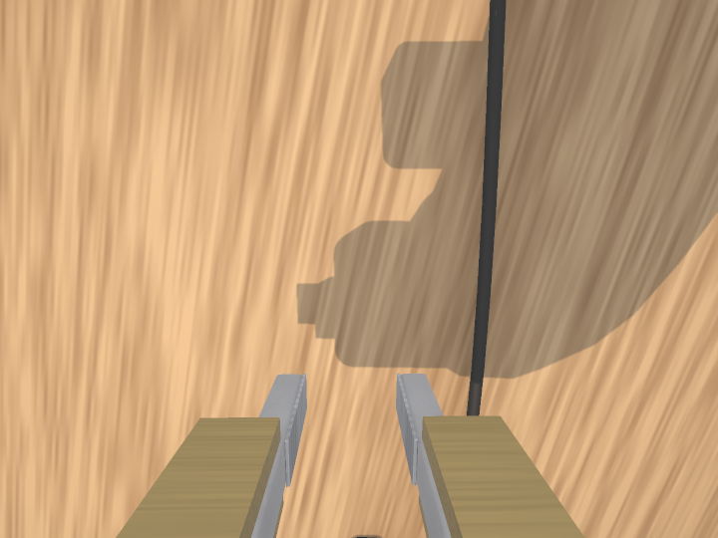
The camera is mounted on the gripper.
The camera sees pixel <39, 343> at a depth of 18.3 cm.
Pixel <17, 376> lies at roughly 18.7 cm from the camera.
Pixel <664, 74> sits 15.3 cm from the camera.
